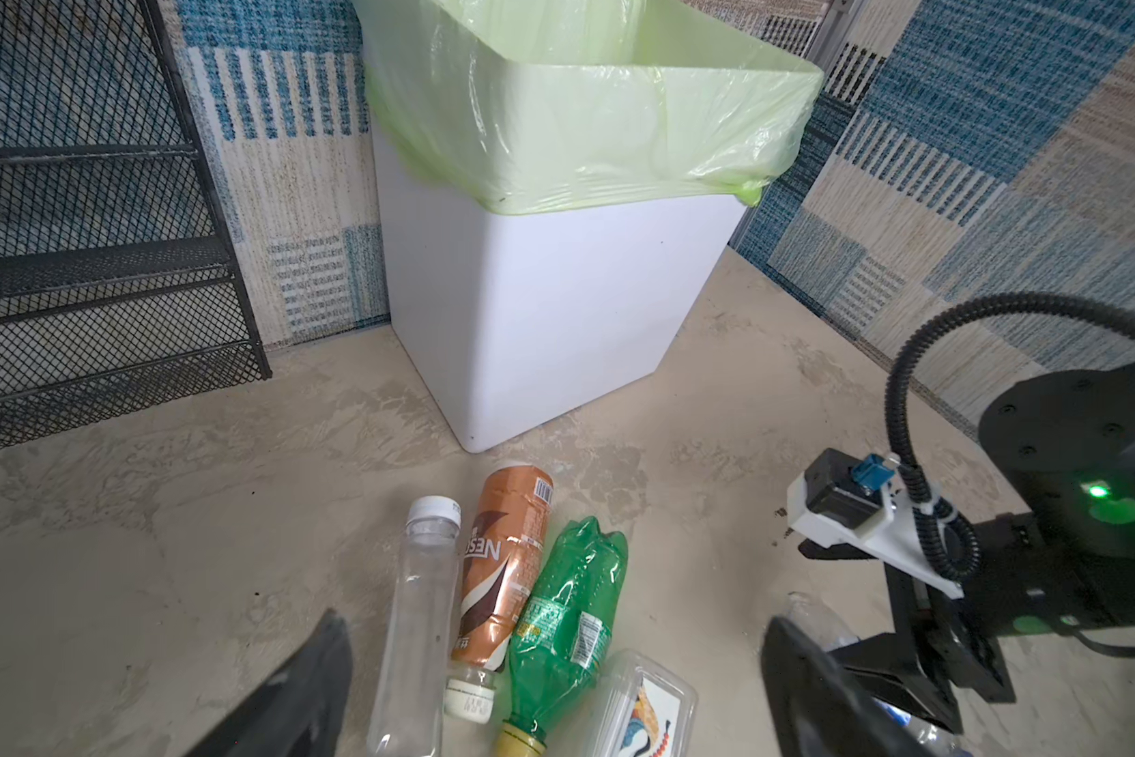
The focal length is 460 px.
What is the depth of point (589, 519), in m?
0.370
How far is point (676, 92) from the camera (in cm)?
26.7
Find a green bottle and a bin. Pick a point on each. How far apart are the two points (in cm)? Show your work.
Green bottle: at (565, 623), depth ~ 33.1 cm
Bin: at (588, 125), depth ~ 24.8 cm
Offset across the image ~ 29.4 cm
Depth offset = 33.1 - 24.8 = 8.3 cm
Straight-line distance = sqrt(offset across the image**2 + depth offset**2) = sqrt(29.4**2 + 8.3**2) = 30.5 cm
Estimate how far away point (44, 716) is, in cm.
26.8
